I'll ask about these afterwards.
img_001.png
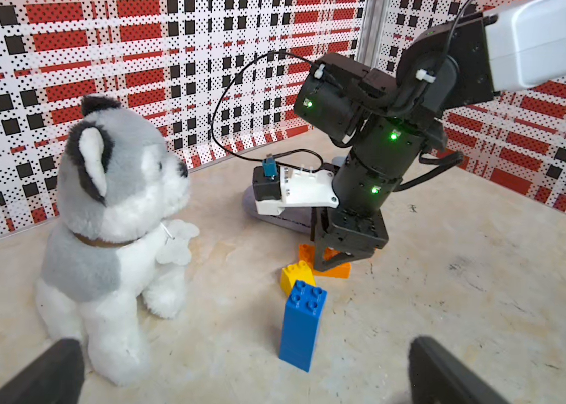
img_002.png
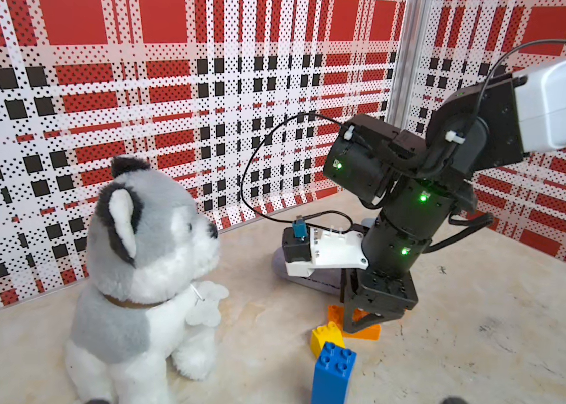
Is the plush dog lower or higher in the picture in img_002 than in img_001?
lower

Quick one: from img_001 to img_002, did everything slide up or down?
down

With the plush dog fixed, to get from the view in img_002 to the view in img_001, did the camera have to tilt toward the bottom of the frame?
yes

